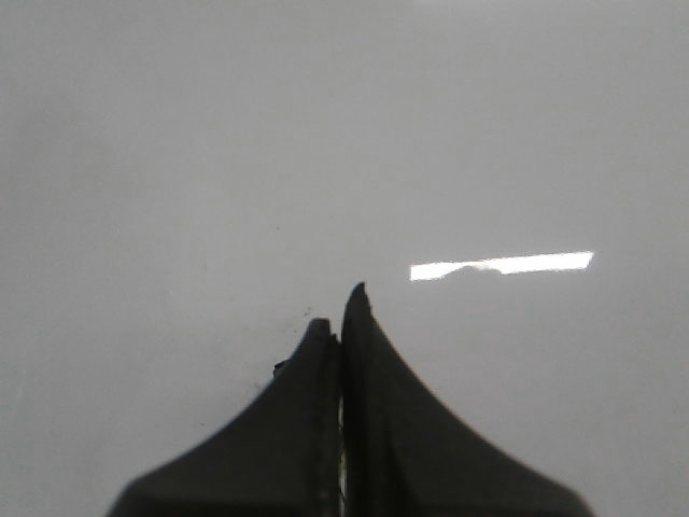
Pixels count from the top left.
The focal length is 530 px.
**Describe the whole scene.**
The view is mostly a plain, pale grey surface with a few faint dark specks. Dark, out-of-focus shapes, likely the gripper's fingers, rise to a point from the bottom, with a small black thing partly visible just to their left. Right of centre there is a narrow, bright white strip with a wavy notch in its lower edge.

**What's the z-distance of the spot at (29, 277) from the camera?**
About 362 millimetres.

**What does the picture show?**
A plain grey surface fills most of the view, with a dark, blurry pointed shape rising from the bottom and a thin bright strip on the right.

